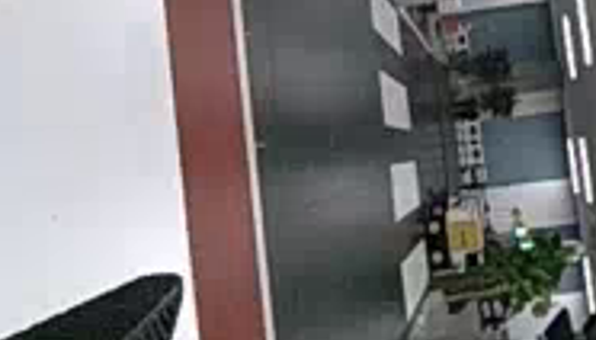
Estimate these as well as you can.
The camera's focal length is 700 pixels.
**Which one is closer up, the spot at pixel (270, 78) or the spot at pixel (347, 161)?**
The spot at pixel (270, 78), it seems.

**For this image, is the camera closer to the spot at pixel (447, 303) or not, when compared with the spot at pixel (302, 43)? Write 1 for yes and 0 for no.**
0

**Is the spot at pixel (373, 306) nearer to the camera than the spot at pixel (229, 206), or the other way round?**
The spot at pixel (229, 206) is in front.

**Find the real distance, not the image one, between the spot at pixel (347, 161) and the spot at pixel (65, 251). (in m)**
About 4.70 metres.

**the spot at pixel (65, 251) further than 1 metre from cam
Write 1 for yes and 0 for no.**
0

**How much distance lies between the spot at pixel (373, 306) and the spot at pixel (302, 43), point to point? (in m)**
Roughly 2.21 metres in a straight line.

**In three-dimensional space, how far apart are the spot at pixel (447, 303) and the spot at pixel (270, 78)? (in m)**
Looks like 6.10 metres.

